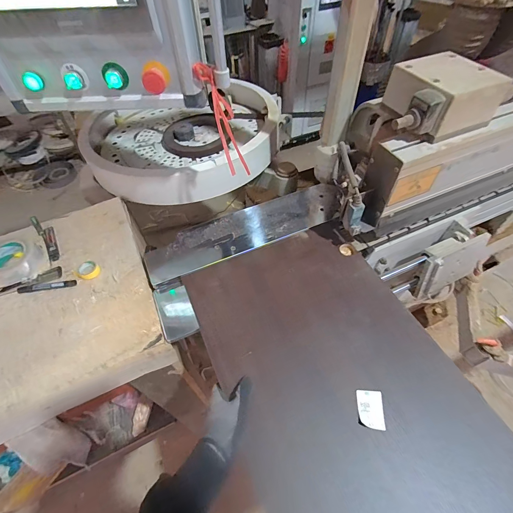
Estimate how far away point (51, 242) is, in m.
0.767
